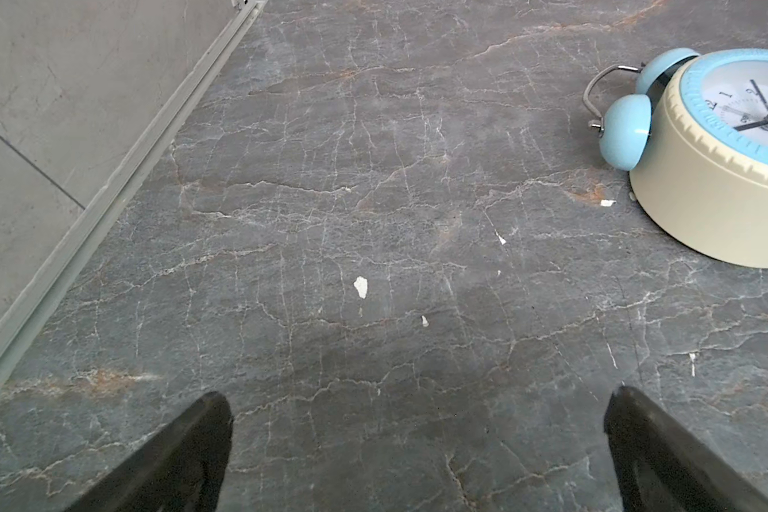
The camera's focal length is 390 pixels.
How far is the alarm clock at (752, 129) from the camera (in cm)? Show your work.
Actual size ≈ 9.1 cm
Opposite edges: (751, 267), (753, 48)
Size in the image = √((753 − 751)² + (267 − 48)²) = 219 px
Distance = focal length × actual size ÷ size in the image = 390 × 9.1 ÷ 219 = 16.2 cm
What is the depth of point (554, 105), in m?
0.242
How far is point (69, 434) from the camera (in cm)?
15.5
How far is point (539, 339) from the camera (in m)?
0.162
